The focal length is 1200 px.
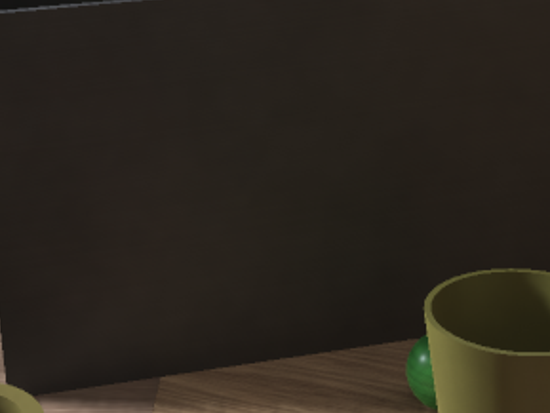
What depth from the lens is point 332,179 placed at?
679mm

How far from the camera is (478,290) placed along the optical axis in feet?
1.862

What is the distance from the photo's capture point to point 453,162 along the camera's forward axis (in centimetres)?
69.3

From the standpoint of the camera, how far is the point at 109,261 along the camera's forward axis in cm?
66.5

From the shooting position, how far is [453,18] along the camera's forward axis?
661 millimetres

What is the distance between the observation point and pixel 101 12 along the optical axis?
2.017ft
